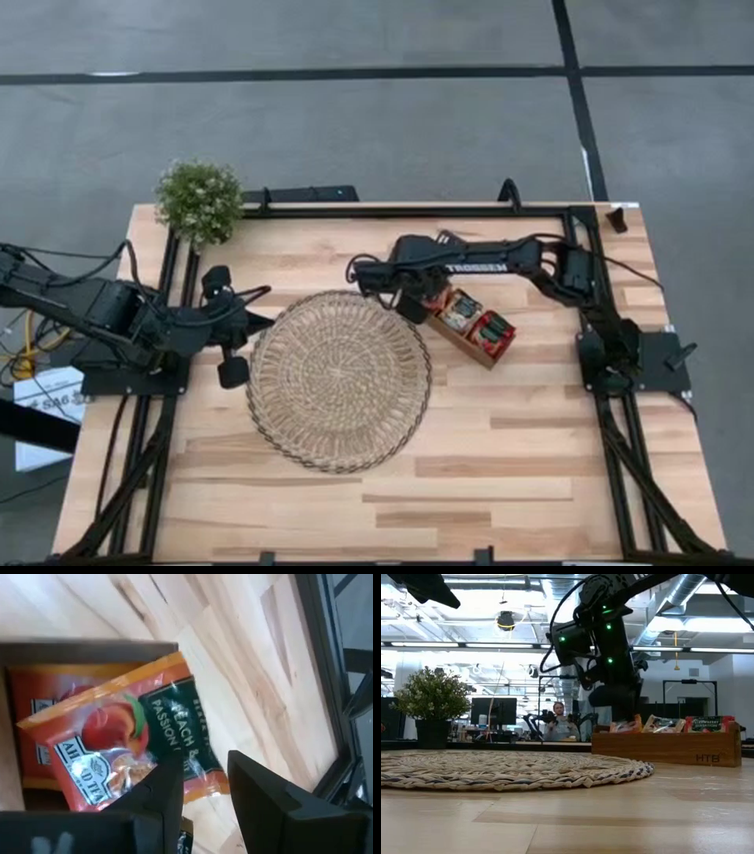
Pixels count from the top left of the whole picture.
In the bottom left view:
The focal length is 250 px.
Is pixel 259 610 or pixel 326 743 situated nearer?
pixel 259 610

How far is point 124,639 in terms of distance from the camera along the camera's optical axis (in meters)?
0.158

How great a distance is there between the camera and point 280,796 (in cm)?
6.6

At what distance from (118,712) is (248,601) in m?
0.160

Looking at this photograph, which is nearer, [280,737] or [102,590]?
[102,590]

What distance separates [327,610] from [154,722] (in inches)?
9.05

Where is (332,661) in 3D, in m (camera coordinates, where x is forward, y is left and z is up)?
(0.278, -0.159, 0.057)

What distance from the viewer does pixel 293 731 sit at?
0.300 meters

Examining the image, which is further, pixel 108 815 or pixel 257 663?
pixel 257 663

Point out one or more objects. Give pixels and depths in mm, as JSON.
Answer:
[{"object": "red-orange tea sachet", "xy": [115, 745], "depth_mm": 105}]

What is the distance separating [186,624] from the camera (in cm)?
18.0

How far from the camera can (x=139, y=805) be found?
61mm

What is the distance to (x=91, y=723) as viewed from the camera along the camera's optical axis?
0.102 meters

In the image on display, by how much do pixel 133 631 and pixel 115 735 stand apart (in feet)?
0.273

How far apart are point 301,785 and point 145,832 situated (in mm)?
359

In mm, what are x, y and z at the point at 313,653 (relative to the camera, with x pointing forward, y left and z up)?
(280, -139, 66)

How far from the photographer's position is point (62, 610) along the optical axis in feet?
0.442

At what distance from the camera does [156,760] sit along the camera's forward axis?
110mm
